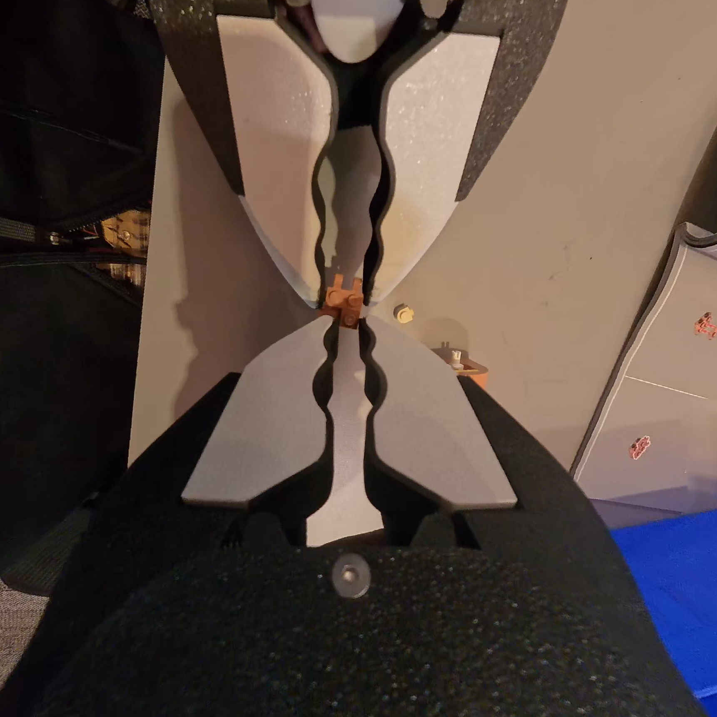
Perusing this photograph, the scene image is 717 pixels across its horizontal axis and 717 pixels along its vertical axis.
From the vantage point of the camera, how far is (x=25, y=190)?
0.471ft

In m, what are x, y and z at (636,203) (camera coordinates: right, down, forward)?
(0.169, -0.095, 0.205)

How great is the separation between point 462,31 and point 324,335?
8.6cm

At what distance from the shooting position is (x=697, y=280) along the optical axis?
0.22m

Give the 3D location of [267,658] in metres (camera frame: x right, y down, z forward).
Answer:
(-0.011, 0.037, 0.043)

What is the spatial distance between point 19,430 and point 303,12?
0.22 m

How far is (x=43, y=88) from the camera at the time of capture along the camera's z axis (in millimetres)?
150

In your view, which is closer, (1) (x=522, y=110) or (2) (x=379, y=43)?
(2) (x=379, y=43)

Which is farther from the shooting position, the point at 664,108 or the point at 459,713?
the point at 664,108

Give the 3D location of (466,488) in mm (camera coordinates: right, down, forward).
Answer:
(21, 25, 68)

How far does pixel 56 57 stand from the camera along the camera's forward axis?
0.518 feet

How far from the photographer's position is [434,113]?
0.09m

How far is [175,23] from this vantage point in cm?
7.1

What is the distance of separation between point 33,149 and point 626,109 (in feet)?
1.01

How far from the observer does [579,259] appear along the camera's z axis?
20.7cm

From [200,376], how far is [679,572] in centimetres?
32.7

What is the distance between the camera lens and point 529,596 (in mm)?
50

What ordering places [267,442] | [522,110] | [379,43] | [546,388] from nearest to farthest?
[267,442] < [379,43] < [522,110] < [546,388]

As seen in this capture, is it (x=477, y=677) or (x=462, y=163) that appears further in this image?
(x=462, y=163)

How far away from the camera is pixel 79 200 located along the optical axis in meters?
0.17

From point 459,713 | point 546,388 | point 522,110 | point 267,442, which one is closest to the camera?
point 459,713

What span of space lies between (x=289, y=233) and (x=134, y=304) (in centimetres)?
14.3

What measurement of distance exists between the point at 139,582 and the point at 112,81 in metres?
0.26
